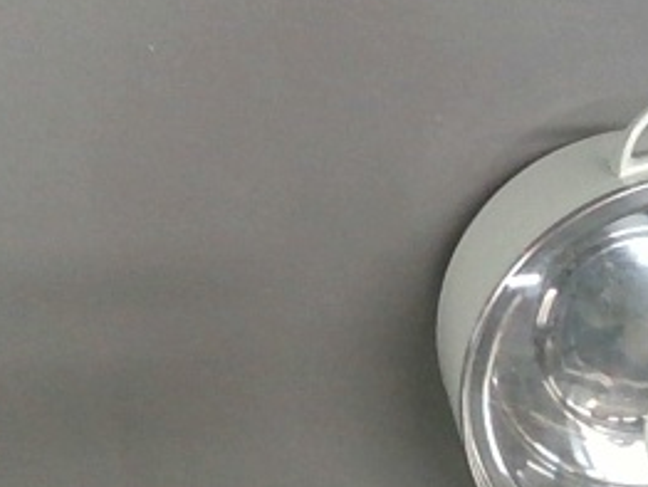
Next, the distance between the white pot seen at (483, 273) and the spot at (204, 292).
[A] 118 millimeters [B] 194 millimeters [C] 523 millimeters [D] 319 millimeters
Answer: B
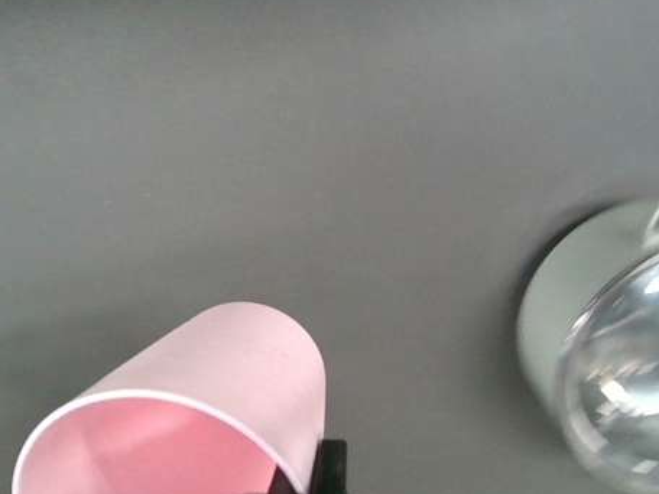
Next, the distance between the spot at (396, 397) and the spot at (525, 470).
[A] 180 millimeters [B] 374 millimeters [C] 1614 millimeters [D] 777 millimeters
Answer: A
